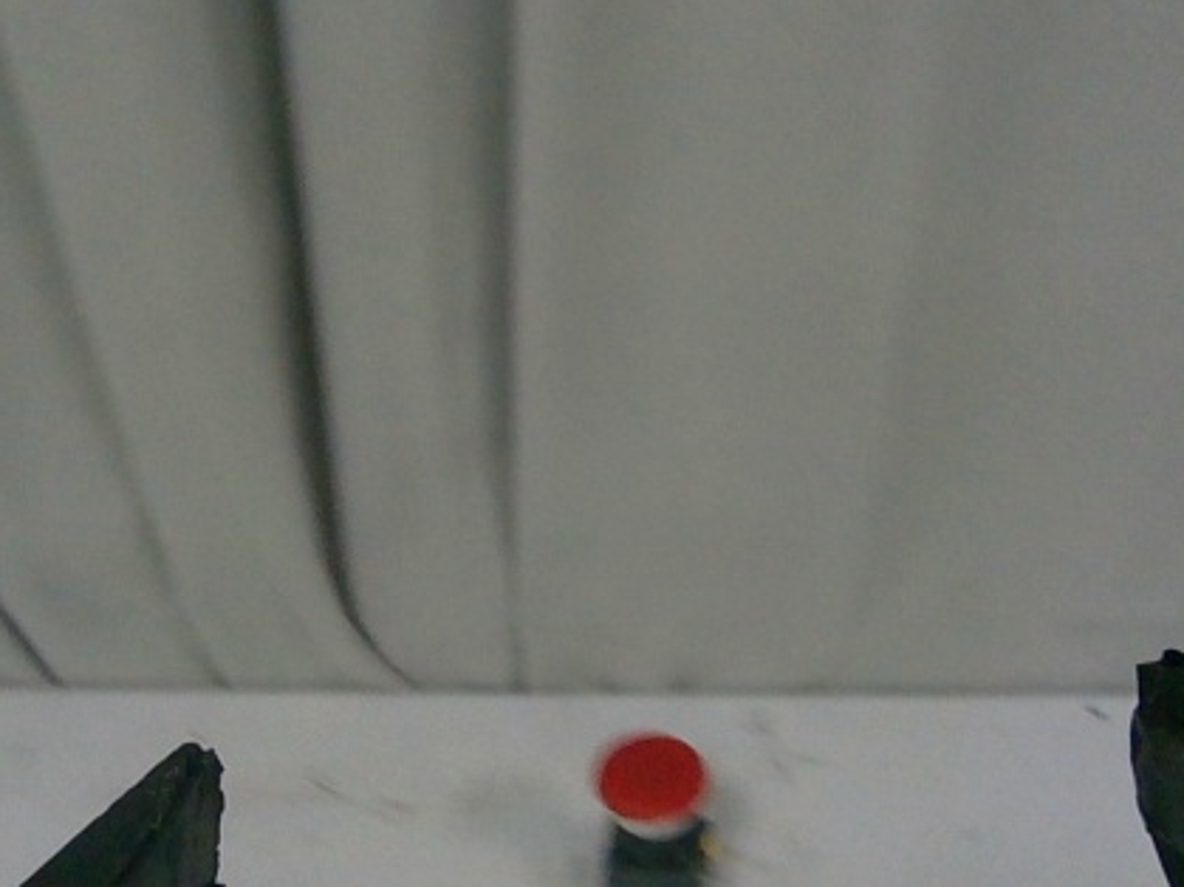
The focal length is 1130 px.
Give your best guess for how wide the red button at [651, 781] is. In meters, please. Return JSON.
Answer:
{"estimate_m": 0.037}
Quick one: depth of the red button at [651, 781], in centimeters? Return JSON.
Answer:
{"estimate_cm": 37.1}
